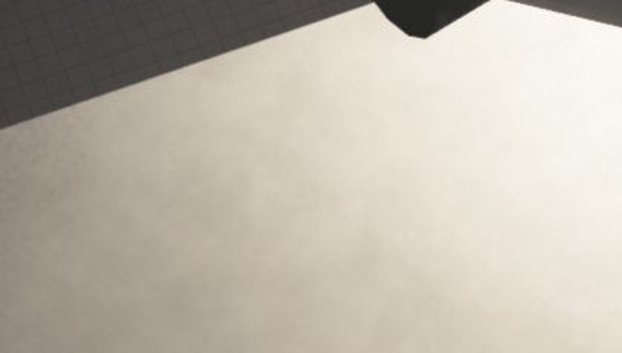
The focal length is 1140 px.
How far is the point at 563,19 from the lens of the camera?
1.042 meters

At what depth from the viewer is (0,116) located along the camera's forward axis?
191.6cm

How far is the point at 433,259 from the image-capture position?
0.950 m

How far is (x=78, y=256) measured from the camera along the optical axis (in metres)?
0.939

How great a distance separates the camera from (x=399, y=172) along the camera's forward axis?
0.978 meters

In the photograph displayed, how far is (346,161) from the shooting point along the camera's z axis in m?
0.981
